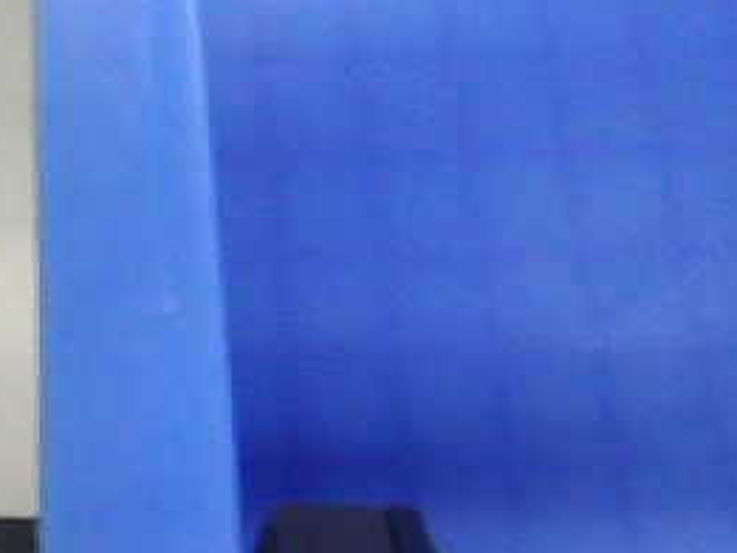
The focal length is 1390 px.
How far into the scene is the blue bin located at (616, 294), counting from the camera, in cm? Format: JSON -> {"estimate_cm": 29.9}
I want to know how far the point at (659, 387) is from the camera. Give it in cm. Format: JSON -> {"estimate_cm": 29.4}
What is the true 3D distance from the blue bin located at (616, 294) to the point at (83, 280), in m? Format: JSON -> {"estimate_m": 0.197}
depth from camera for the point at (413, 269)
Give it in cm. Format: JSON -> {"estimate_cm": 29.4}
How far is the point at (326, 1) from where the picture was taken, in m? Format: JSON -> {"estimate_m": 0.312}
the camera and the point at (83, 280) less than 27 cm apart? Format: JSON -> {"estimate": true}
